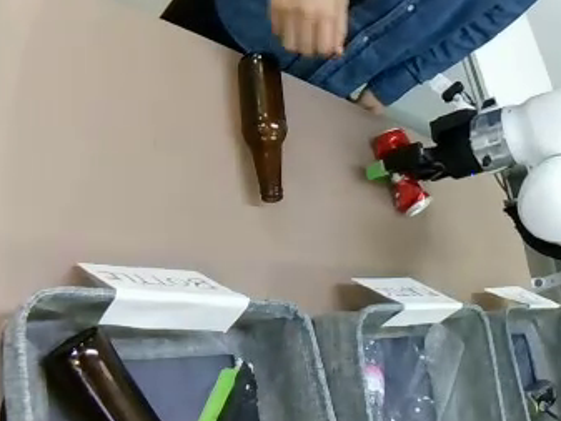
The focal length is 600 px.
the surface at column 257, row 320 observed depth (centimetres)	60.5
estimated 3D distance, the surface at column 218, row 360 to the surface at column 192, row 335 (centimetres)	4.0
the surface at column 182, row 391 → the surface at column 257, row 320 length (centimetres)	10.7
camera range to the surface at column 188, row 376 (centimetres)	56.1
